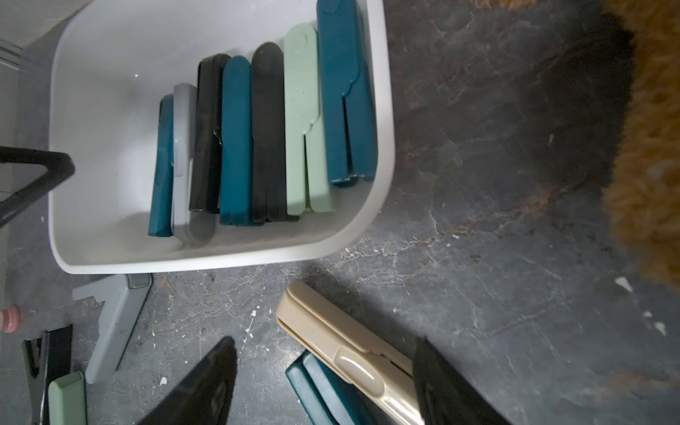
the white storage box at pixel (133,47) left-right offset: left: 21.3 centimetres
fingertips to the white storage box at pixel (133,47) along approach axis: 24.0 centimetres
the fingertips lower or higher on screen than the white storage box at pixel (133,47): lower
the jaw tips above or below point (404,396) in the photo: above
